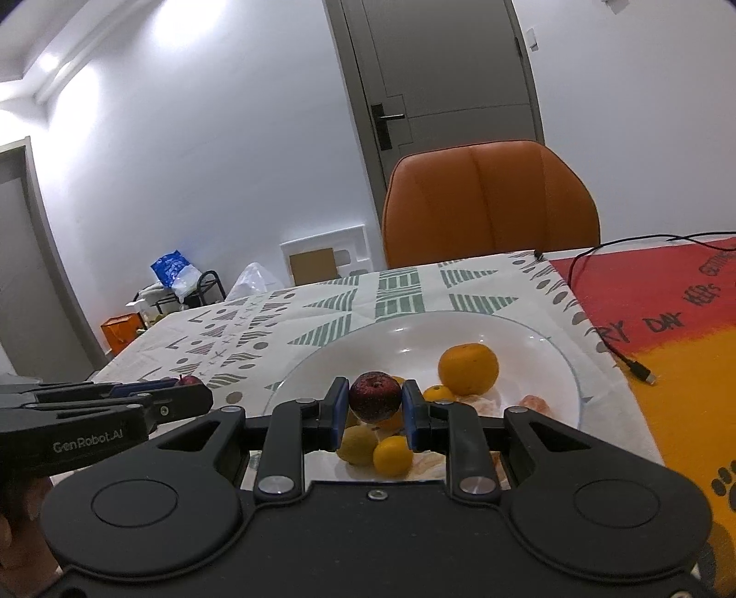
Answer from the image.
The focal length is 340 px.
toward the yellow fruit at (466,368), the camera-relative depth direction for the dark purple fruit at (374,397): farther
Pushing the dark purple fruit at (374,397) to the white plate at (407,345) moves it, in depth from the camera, farther
